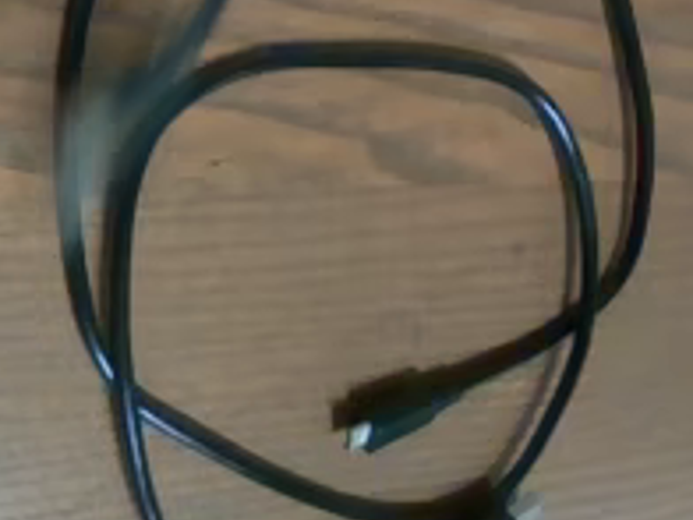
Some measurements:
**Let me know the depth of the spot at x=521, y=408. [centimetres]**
31.9 cm

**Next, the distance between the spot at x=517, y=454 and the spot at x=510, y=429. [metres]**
0.007 m

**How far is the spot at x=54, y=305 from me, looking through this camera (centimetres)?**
23.6 cm

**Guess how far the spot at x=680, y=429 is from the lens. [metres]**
0.358 m

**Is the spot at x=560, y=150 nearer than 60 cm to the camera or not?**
yep

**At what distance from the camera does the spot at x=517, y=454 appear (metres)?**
0.319 m

